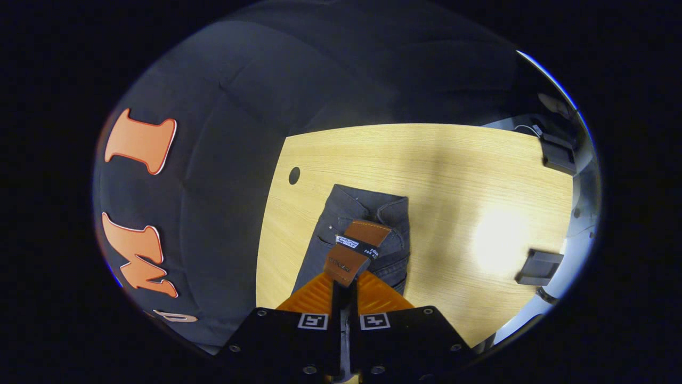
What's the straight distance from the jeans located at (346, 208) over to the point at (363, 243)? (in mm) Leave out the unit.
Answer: 198
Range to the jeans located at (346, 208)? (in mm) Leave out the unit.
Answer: 326
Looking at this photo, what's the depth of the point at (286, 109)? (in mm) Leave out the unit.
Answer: 463
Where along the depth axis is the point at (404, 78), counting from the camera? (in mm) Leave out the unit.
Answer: 404
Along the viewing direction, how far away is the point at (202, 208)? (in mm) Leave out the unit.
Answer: 350
